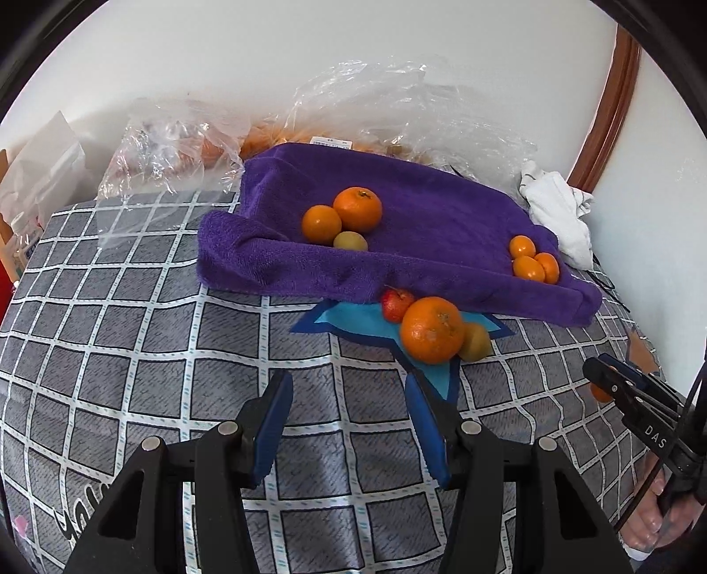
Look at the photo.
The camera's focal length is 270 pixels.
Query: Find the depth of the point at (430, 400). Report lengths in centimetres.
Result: From the viewpoint of this photo, the point at (430, 400) is 9 cm away.
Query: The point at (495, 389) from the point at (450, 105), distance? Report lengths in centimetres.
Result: Straight-line distance, the point at (495, 389) to the point at (450, 105): 44 cm.
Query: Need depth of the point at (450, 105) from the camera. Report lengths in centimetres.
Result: The distance from the camera to the point at (450, 105) comes out to 34 cm.
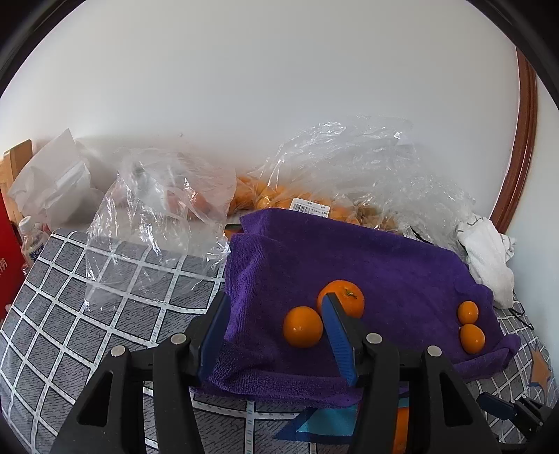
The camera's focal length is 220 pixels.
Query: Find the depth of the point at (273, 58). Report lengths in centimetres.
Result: From the viewpoint of this photo, the point at (273, 58) is 27 cm away.
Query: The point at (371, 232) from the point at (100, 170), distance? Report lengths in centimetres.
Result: Straight-line distance, the point at (371, 232) to the point at (100, 170): 58 cm.
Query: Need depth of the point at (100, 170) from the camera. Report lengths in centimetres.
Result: The distance from the camera to the point at (100, 170) comes out to 37 cm.
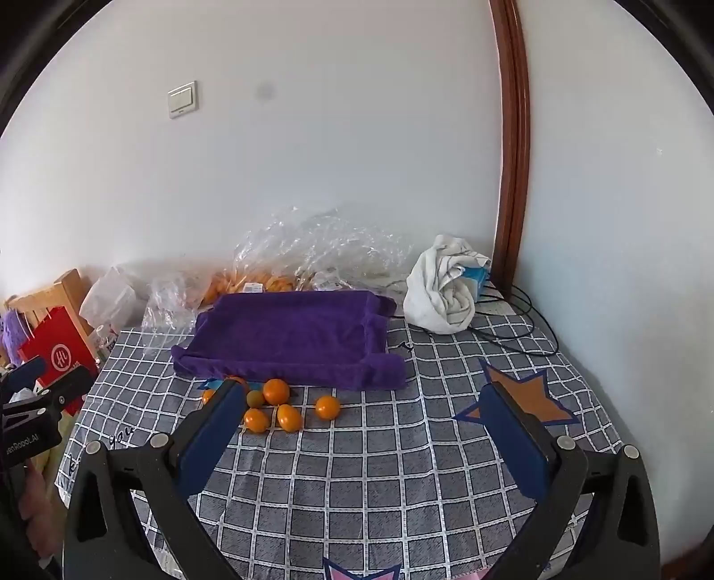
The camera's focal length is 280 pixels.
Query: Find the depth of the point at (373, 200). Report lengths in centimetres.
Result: From the viewpoint of this photo, the point at (373, 200) is 62 cm away.
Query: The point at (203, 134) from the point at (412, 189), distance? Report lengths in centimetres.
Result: Straight-line distance, the point at (203, 134) to the point at (412, 189): 54 cm.
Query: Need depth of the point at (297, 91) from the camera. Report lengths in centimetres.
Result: The distance from the camera to the point at (297, 91) comes out to 47 cm.
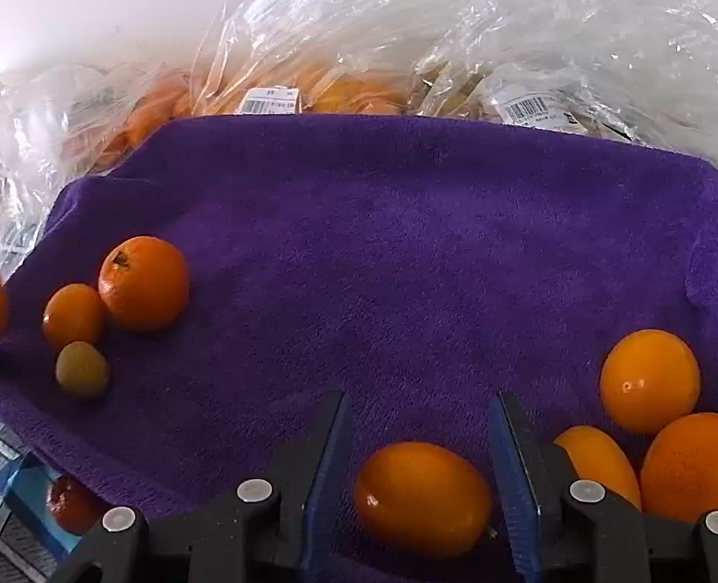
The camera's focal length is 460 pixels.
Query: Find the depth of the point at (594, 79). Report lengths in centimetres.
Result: From the viewpoint of this photo, the point at (594, 79) is 21 cm away.
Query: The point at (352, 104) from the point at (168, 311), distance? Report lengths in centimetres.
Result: Straight-line distance, the point at (352, 104) to the point at (168, 311): 17 cm.
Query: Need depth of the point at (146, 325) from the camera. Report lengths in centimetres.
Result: The distance from the camera to the point at (146, 325) comes out to 18 cm.
